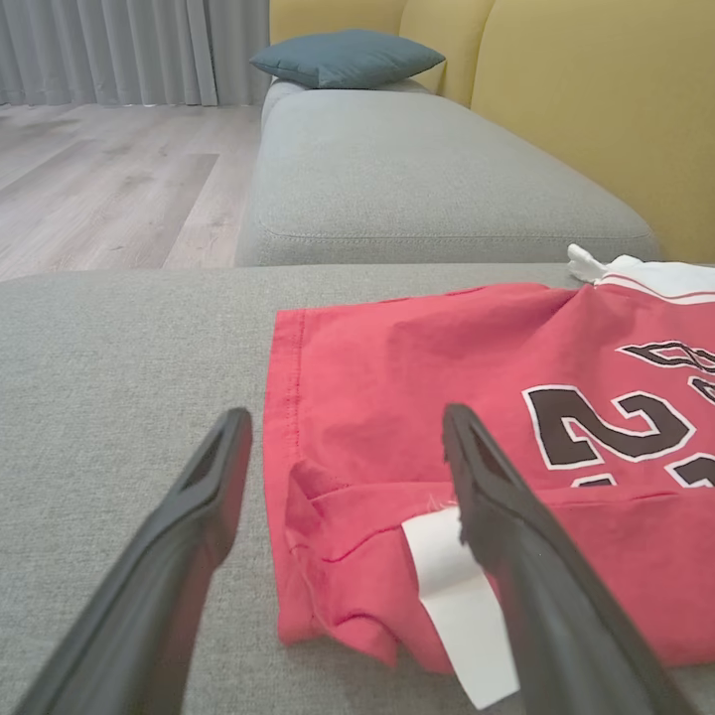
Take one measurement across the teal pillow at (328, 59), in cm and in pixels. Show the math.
Actual size ≈ 64.6 cm
Edge pixels: (251, 59), (444, 59)
Apparent size = 444 − 251 = 193 px
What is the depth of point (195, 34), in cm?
301.7
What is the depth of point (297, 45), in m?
1.556
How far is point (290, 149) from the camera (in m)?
0.823
